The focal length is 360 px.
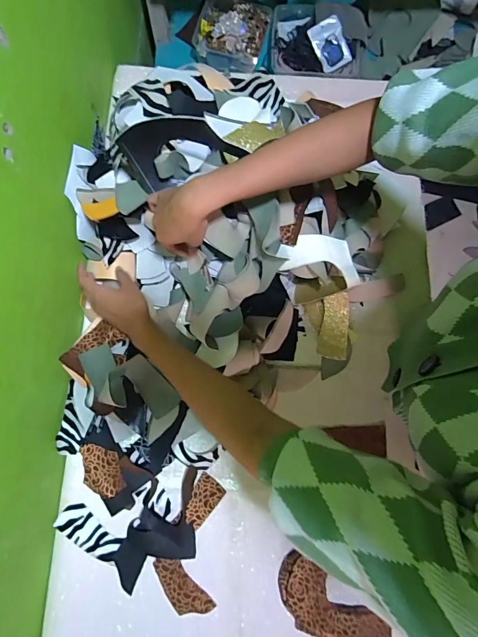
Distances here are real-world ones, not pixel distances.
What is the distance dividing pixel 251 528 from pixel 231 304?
1.131 feet

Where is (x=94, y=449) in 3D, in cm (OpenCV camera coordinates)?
(-22.9, 20.8, 57.5)

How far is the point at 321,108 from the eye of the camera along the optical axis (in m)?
0.635

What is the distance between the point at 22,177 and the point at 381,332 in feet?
1.873

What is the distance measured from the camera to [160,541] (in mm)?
543

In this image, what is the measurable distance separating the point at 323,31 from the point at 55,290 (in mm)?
799

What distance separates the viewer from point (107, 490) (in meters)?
0.564

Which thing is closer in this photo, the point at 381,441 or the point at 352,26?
the point at 381,441

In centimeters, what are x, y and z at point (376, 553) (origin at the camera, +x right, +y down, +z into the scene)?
(8.6, 14.6, 23.2)

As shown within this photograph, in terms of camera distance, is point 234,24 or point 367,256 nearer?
point 367,256

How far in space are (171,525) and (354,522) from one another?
0.391 m

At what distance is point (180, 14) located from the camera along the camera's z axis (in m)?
0.912

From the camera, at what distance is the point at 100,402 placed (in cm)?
53.0

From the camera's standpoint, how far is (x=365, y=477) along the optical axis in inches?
10.54

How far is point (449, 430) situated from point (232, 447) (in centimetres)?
19.5

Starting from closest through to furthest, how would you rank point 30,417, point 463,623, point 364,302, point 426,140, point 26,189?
point 463,623
point 426,140
point 26,189
point 30,417
point 364,302

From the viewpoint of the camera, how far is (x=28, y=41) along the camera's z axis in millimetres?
432

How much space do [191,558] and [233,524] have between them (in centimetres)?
7.6

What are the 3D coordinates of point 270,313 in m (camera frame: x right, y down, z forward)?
(0.052, -0.010, 0.618)

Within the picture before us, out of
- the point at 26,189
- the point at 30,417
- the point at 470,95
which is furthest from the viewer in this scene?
the point at 30,417

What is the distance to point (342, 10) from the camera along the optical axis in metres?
0.848

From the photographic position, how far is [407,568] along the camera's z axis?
216 millimetres

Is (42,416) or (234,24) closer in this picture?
(42,416)
